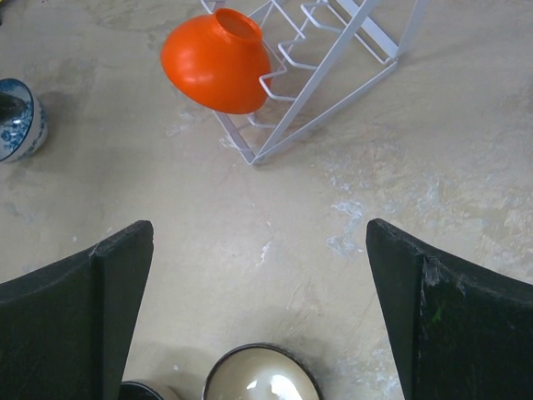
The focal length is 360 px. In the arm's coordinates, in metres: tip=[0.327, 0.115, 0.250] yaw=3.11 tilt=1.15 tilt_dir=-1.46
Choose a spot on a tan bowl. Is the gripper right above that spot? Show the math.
Tan bowl: pixel (258, 372)
Going straight down, the gripper lands at: (331, 256)
Gap right in the image ≈ -0.074 m
Gap up in the image ≈ -0.113 m
Image right, in the arm's axes = (cos(yaw), sin(yaw)) = (cos(3.11), sin(3.11)) = (-1.000, 0.032)
Image up, in the arm's axes = (-sin(yaw), cos(yaw)) = (-0.032, -1.000)
Move = gap right * image right + gap up * image up = -0.074 * (-1.000, 0.032) + (-0.113) * (-0.032, -1.000) = (0.078, 0.111) m
New position = tip + move = (0.327, 0.115) + (0.078, 0.111) = (0.405, 0.226) m
Distance to move = sqrt(0.078^2 + 0.111^2) = 0.136 m
Lined up (within 0.02 m)? 0.136 >= 0.02, so no
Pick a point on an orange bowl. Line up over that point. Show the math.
Orange bowl: pixel (214, 58)
Going straight down, the gripper lands at: (331, 256)
Gap right in the image ≈ -0.074 m
Gap up in the image ≈ 0.161 m
Image right, in the arm's axes = (cos(yaw), sin(yaw)) = (cos(3.11), sin(3.11)) = (-1.000, 0.032)
Image up, in the arm's axes = (-sin(yaw), cos(yaw)) = (-0.032, -1.000)
Move = gap right * image right + gap up * image up = -0.074 * (-1.000, 0.032) + 0.161 * (-0.032, -1.000) = (0.069, -0.163) m
New position = tip + move = (0.327, 0.115) + (0.069, -0.163) = (0.396, -0.048) m
Distance to move = sqrt(0.069^2 + (-0.163)^2) = 0.177 m
Lined up before the move (within 0.02 m)? 0.177 >= 0.02, so no
